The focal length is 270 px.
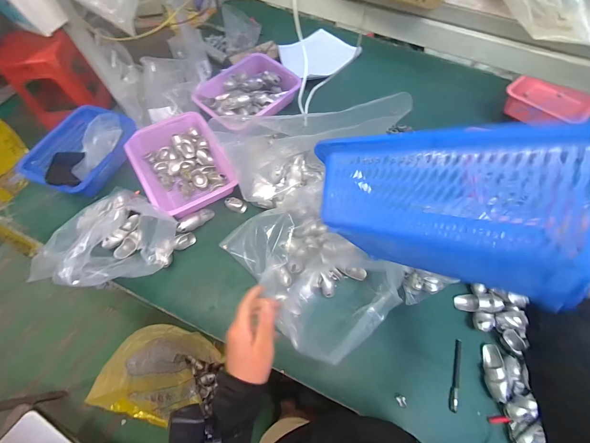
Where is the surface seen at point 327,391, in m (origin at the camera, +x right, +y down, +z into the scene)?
(0.066, 0.351, 0.554)

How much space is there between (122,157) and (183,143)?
0.573ft

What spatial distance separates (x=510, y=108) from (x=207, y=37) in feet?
3.66

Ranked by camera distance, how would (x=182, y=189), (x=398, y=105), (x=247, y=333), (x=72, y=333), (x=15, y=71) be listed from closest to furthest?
1. (x=247, y=333)
2. (x=398, y=105)
3. (x=182, y=189)
4. (x=72, y=333)
5. (x=15, y=71)

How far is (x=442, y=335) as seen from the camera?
2.027 feet

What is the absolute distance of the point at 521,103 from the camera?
0.87m

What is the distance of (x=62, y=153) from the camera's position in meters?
0.72

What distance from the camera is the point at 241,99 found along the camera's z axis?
0.82 metres

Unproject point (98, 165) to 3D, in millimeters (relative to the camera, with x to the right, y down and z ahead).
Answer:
(-508, -144, 694)

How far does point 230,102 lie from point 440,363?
35.18 inches

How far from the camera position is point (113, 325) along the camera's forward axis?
1.26 m

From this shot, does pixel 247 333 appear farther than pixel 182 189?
No

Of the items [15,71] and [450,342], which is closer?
[450,342]

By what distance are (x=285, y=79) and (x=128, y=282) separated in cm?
73.4

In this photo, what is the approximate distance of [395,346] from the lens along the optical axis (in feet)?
2.00

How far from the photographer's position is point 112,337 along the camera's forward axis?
4.069ft

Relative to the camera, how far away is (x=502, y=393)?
0.54 m

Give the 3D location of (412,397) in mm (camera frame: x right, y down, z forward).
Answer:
(241, 362, 551)

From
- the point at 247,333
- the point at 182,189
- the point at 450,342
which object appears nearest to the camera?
the point at 247,333

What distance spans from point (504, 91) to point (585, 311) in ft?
2.70

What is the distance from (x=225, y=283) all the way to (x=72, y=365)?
1.07 m

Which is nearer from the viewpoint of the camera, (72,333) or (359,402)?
(359,402)

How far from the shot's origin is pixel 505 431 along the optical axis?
1.712 ft
